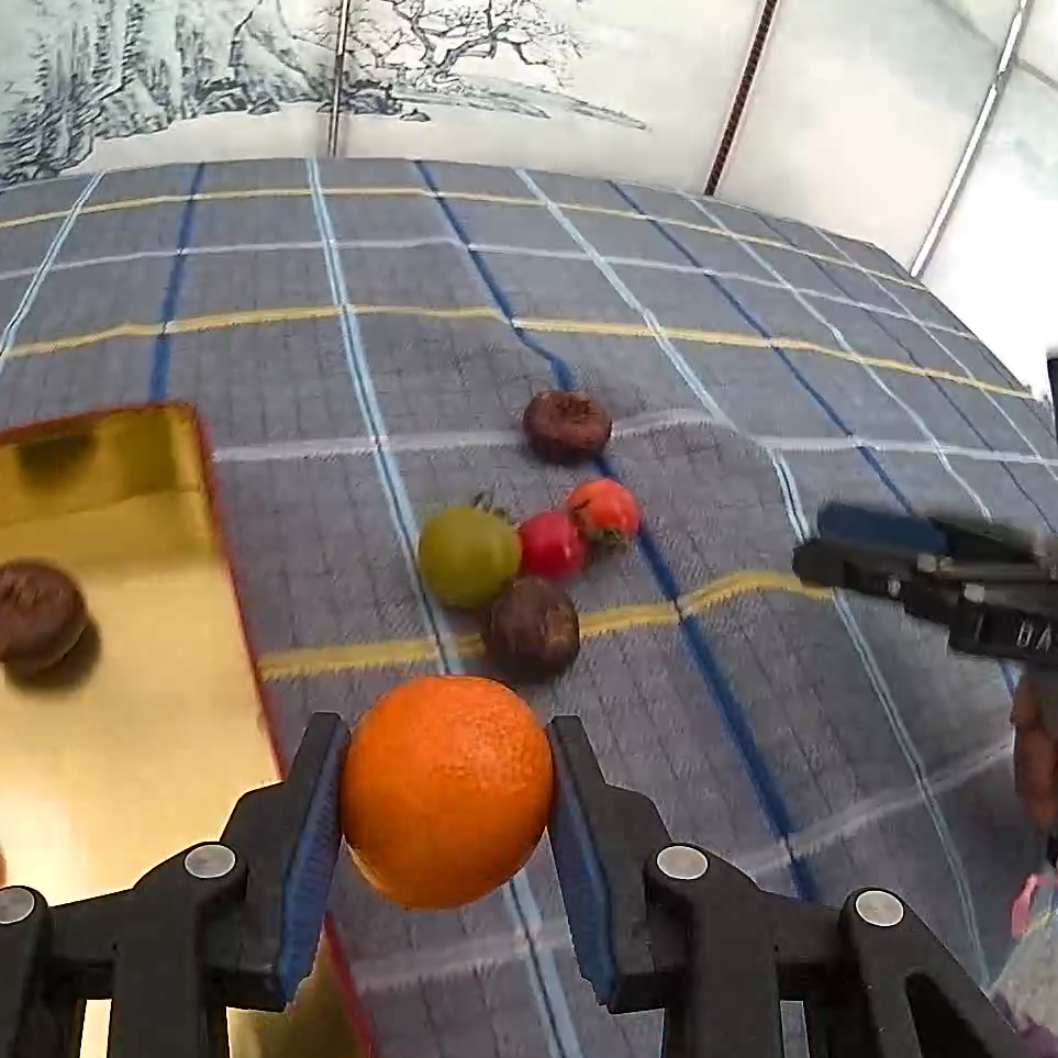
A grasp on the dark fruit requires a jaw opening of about 36 mm.
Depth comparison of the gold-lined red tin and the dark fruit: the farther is the gold-lined red tin.
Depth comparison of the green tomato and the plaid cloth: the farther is the plaid cloth.
